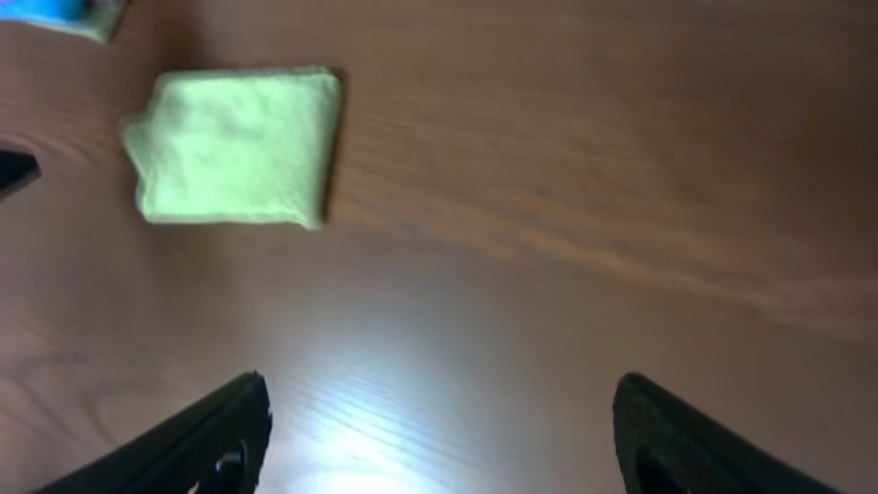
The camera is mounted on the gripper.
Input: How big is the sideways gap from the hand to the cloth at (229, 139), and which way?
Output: That's 16 cm left.
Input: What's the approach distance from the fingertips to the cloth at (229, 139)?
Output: 28 cm or so.
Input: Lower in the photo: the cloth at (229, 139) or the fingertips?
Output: The fingertips are lower in the photo.
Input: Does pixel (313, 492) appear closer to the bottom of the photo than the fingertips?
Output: Yes.
